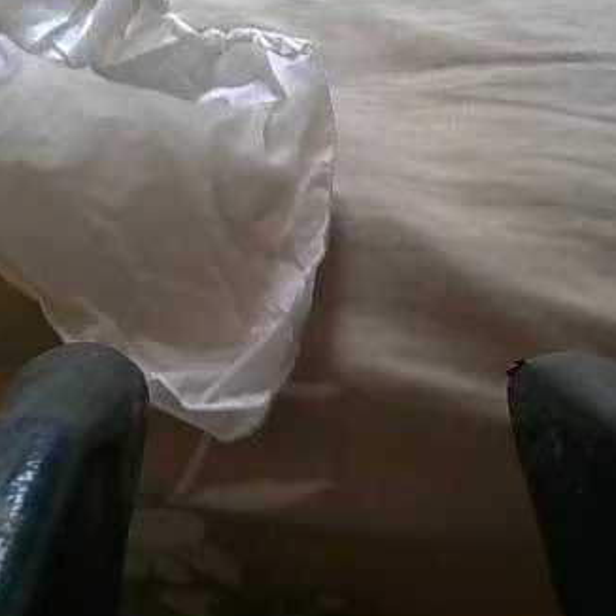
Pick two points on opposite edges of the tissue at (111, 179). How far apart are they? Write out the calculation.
Actual size ≈ 8.1 cm
Opposite edges: (34, 299), (209, 29)
Size in pixels = √((209 − 34)² + (299 − 29)²) = 322 px
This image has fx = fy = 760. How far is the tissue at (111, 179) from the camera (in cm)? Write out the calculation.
Depth = focal length × actual size / size in pixels = 760 × 8.1 / 322 = 19.1 cm
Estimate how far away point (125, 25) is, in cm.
17.8
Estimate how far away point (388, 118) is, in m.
0.213
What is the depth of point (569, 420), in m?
0.083
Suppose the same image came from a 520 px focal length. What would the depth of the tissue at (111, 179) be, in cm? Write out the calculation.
Depth = focal length × actual size / size in pixels = 520 × 8.1 / 322 = 13.1 cm
